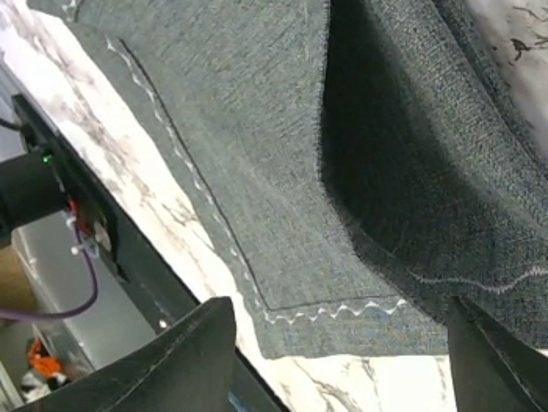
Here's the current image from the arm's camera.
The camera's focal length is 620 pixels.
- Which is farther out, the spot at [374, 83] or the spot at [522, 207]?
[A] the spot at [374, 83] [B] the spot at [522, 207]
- A
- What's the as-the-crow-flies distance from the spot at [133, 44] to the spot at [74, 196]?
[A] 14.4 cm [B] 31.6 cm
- B
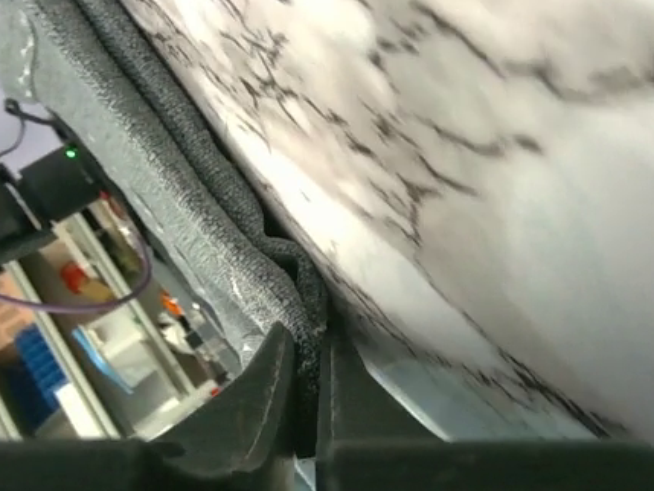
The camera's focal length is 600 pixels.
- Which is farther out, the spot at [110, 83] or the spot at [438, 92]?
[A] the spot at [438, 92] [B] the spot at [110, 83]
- B
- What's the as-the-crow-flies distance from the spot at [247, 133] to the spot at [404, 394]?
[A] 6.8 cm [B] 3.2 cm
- A
